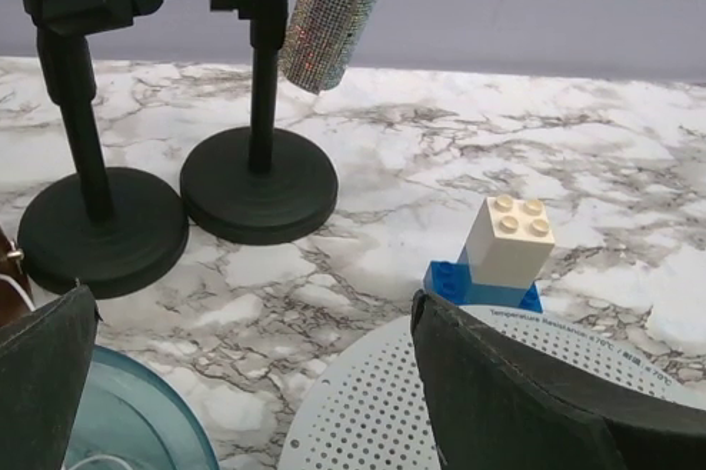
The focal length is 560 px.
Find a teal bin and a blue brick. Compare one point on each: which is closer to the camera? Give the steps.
Teal bin: at (133, 417), depth ≈ 20.9 cm
Blue brick: at (448, 280), depth ≈ 33.4 cm
Depths: 20.9 < 33.4
Closer to the camera: teal bin
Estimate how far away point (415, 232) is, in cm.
39.3
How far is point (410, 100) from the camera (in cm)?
50.8
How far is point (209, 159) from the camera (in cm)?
40.8
